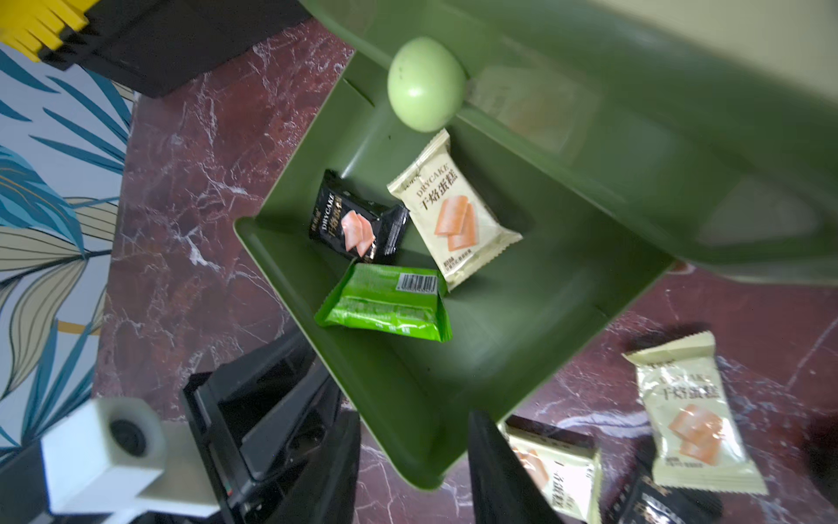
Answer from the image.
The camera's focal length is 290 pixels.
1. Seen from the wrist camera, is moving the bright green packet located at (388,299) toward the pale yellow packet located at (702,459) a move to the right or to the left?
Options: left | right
right
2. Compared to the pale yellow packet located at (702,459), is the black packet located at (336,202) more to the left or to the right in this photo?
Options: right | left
left
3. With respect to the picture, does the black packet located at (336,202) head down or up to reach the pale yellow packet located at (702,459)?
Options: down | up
down
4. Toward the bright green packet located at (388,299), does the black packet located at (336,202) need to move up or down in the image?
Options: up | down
down
